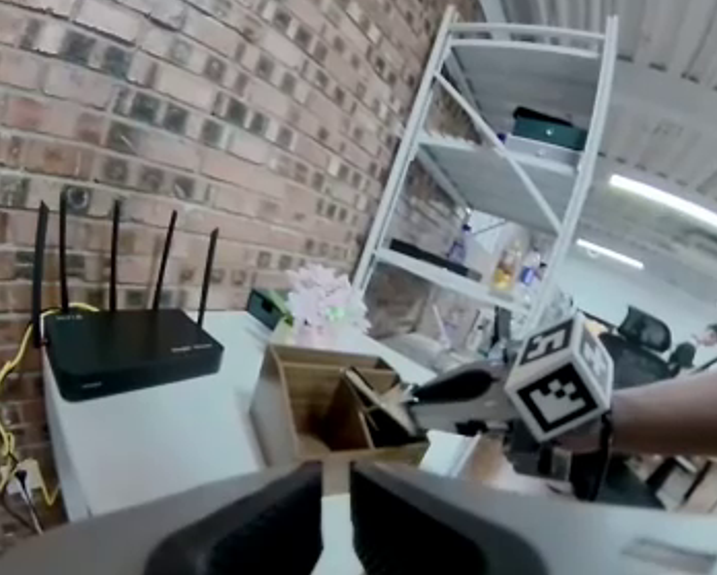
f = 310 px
**Question:** Tell me the distance from the viewpoint to the spot at pixel (x=487, y=54). Use a full sentence.
**Answer:** The photo places the spot at pixel (x=487, y=54) at a depth of 37.6in.

**Question:** Under 90in from the camera, the spot at pixel (x=476, y=58)? (yes/no)
**Answer:** yes

**Question:** Which is farther away in this picture, the spot at pixel (x=223, y=205) or the spot at pixel (x=143, y=256)? Use a full sentence.
**Answer:** Of the pair the spot at pixel (x=223, y=205) and the spot at pixel (x=143, y=256), the one farther out is the spot at pixel (x=223, y=205).

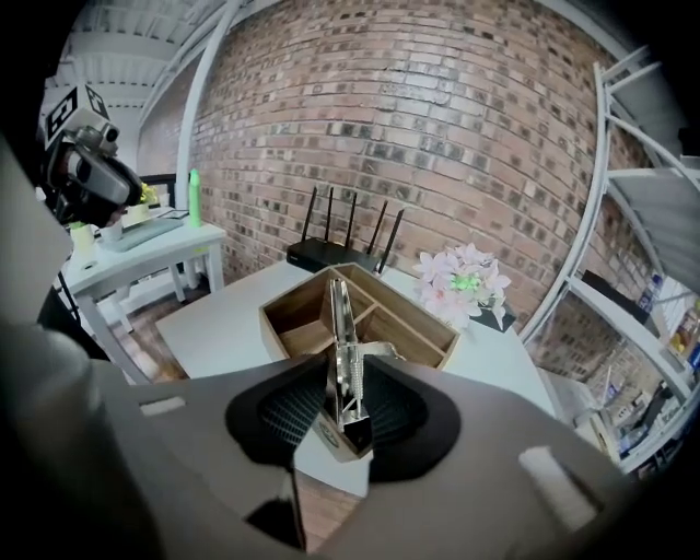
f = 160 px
**Question:** Tell me the distance from the viewpoint to the spot at pixel (x=210, y=365). Use a full sentence.
**Answer:** The photo places the spot at pixel (x=210, y=365) at a depth of 6.7in.

**Question:** Under 11in from the camera, the spot at pixel (x=443, y=341)? (yes/no)
**Answer:** yes

**Question:** Which is farther away in this picture, the spot at pixel (x=301, y=349) or the spot at pixel (x=459, y=209)? Use a full sentence.
**Answer:** Of the pair the spot at pixel (x=301, y=349) and the spot at pixel (x=459, y=209), the one farther out is the spot at pixel (x=459, y=209).

